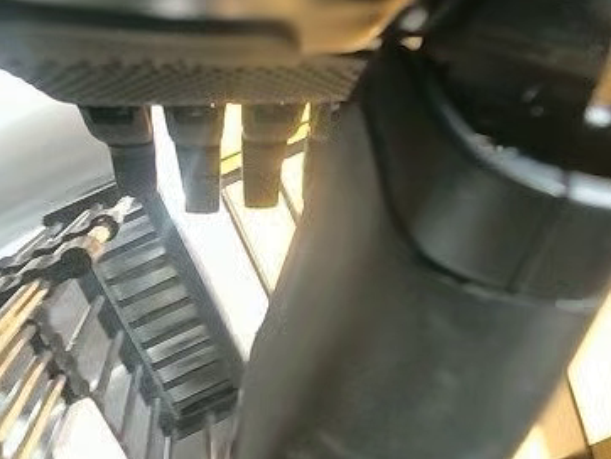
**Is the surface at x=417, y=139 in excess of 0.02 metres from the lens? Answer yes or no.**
Yes.

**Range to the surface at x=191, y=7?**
Approx. 0.050 metres.

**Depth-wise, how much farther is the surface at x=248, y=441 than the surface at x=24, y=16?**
Approx. 0.027 metres.

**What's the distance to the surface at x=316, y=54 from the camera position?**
Approx. 0.066 metres.

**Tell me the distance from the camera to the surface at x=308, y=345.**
Approx. 0.065 metres.

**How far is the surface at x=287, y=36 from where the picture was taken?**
Approx. 0.056 metres.

